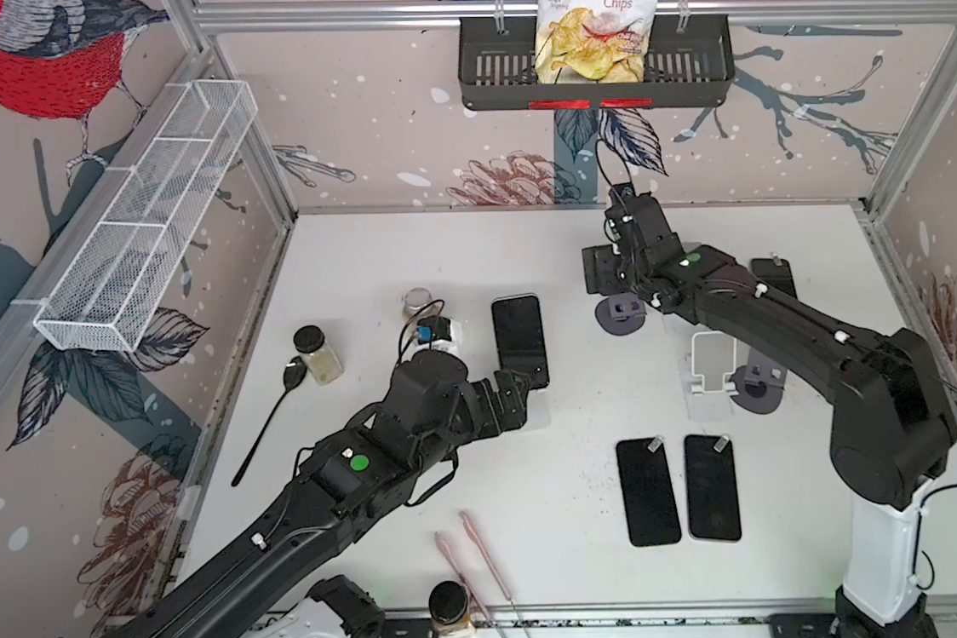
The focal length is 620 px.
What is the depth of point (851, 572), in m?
0.649
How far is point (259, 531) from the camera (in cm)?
48.1
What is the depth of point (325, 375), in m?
0.971
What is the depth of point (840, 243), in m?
1.188
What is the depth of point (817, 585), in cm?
79.0
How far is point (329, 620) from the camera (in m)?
0.629
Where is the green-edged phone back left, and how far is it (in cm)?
(519, 330), 89.9 cm
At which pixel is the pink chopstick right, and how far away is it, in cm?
(509, 602), 76.9 cm
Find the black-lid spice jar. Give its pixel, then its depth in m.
(323, 364), 0.943 m
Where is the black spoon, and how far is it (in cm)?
(295, 370), 99.4 cm
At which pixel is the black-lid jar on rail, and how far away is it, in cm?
(449, 602), 69.4 cm
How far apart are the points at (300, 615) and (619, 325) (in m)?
0.618
